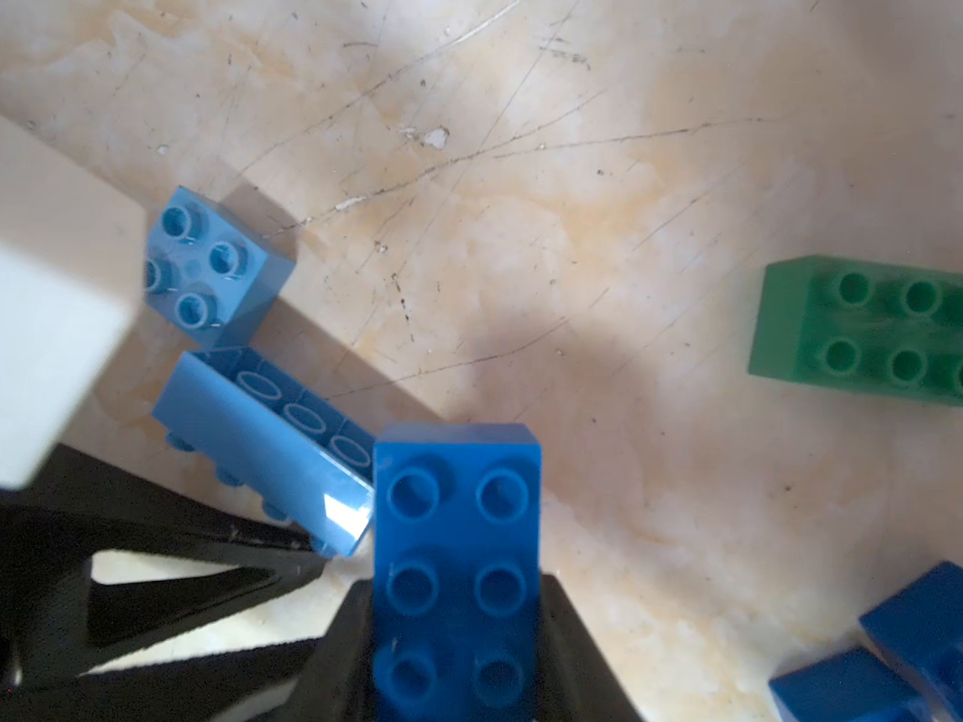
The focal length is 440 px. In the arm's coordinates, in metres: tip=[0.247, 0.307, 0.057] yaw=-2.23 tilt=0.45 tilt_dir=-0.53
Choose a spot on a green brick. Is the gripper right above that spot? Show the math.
Green brick: pixel (905, 338)
Spot straight below the gripper: (451, 615)
Offset right in the image: about 0.116 m
Offset up in the image: about 0.058 m
Image right, in the arm's axes = (cos(yaw), sin(yaw)) = (cos(-2.23), sin(-2.23)) = (-0.612, -0.790)
Image up, in the arm's axes = (-sin(yaw), cos(yaw)) = (0.790, -0.612)
Move = offset right * image right + offset up * image up = 0.116 * (-0.612, -0.790) + 0.058 * (0.790, -0.612) = (-0.025, -0.127) m
Target = tip + move = (0.247, 0.307) + (-0.025, -0.127) = (0.222, 0.180) m
Distance to move = sqrt((-0.025)^2 + (-0.127)^2) = 0.129 m
Lined up (within 0.02 m)? 0.129 >= 0.02, so no
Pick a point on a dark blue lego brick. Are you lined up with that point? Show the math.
Dark blue lego brick: pixel (456, 495)
Spot straight below the gripper: (451, 615)
Offset right in the image: about 0.001 m
Offset up in the image: about 0.028 m
Image right, in the arm's axes = (cos(yaw), sin(yaw)) = (cos(-2.23), sin(-2.23)) = (-0.612, -0.790)
Image up, in the arm's axes = (-sin(yaw), cos(yaw)) = (0.790, -0.612)
Move = offset right * image right + offset up * image up = 0.001 * (-0.612, -0.790) + 0.028 * (0.790, -0.612) = (0.022, -0.018) m
Target = tip + move = (0.247, 0.307) + (0.022, -0.018) = (0.269, 0.289) m
Distance to move = sqrt(0.022^2 + (-0.018)^2) = 0.028 m
Lined up (within 0.02 m)? 0.028 >= 0.02, so no
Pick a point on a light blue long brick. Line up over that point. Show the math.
Light blue long brick: pixel (260, 433)
Spot straight below the gripper: (451, 615)
Offset right in the image: about -0.050 m
Offset up in the image: about 0.033 m
Image right, in the arm's axes = (cos(yaw), sin(yaw)) = (cos(-2.23), sin(-2.23)) = (-0.612, -0.790)
Image up, in the arm's axes = (-sin(yaw), cos(yaw)) = (0.790, -0.612)
Move = offset right * image right + offset up * image up = -0.050 * (-0.612, -0.790) + 0.033 * (0.790, -0.612) = (0.057, 0.019) m
Target = tip + move = (0.247, 0.307) + (0.057, 0.019) = (0.304, 0.326) m
Distance to move = sqrt(0.057^2 + 0.019^2) = 0.060 m
Lined up to begin with (within 0.02 m)? 0.060 >= 0.02, so no
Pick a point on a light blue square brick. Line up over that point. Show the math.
Light blue square brick: pixel (212, 270)
Spot straight below the gripper: (451, 615)
Offset right in the image: about -0.068 m
Offset up in the image: about 0.074 m
Image right, in the arm's axes = (cos(yaw), sin(yaw)) = (cos(-2.23), sin(-2.23)) = (-0.612, -0.790)
Image up, in the arm's axes = (-sin(yaw), cos(yaw)) = (0.790, -0.612)
Move = offset right * image right + offset up * image up = -0.068 * (-0.612, -0.790) + 0.074 * (0.790, -0.612) = (0.100, 0.008) m
Target = tip + move = (0.247, 0.307) + (0.100, 0.008) = (0.347, 0.315) m
Distance to move = sqrt(0.100^2 + 0.008^2) = 0.100 m
Lined up to begin with (within 0.02 m)? 0.100 >= 0.02, so no
